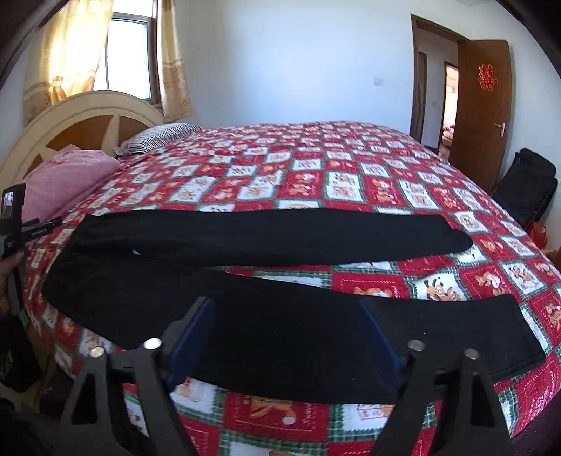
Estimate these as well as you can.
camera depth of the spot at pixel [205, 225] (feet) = 1.2
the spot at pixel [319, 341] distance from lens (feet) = 0.6
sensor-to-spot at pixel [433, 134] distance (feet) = 10.1
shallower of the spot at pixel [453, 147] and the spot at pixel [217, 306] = spot at pixel [217, 306]
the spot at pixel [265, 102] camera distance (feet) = 6.6
